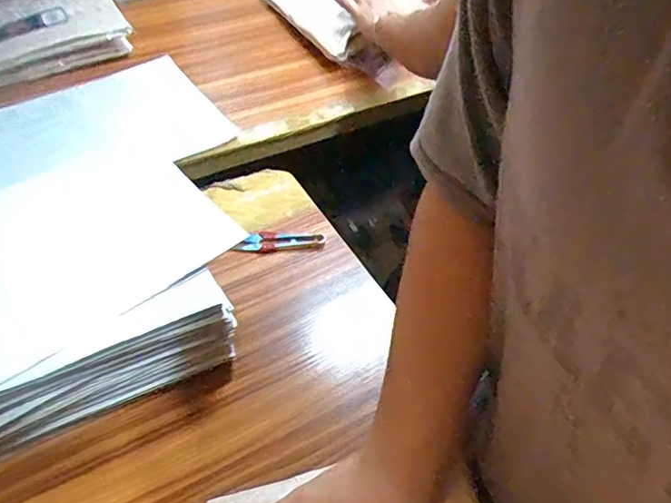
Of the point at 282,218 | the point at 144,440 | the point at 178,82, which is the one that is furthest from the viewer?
the point at 178,82

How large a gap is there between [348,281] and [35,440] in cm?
31.9

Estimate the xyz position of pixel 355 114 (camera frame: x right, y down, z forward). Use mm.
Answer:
(29, -200, 793)

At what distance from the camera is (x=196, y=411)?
0.46 m

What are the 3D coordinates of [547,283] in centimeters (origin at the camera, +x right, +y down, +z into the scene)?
(9.3, 1.4, 23.7)

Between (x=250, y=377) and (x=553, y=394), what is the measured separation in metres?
0.29

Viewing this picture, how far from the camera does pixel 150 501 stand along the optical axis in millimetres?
410

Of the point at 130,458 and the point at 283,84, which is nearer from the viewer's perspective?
the point at 130,458

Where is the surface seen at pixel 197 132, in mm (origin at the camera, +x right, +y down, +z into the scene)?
(-218, -188, 850)

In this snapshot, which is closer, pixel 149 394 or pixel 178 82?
pixel 149 394

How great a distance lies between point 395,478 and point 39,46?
718 mm

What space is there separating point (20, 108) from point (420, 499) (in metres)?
0.70

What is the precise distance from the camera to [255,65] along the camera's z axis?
2.766 ft

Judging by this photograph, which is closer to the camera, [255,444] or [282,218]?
[255,444]

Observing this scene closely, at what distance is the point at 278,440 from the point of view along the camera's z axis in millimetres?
449

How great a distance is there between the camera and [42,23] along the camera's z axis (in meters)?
0.76

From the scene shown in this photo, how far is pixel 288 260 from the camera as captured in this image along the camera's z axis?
58.3 cm

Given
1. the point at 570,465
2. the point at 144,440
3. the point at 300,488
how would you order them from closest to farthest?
1. the point at 570,465
2. the point at 300,488
3. the point at 144,440

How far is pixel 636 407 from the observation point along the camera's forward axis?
0.21 m

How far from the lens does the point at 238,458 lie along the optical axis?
43.7 cm

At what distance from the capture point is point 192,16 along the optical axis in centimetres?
91.3

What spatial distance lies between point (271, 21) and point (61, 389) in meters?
0.74
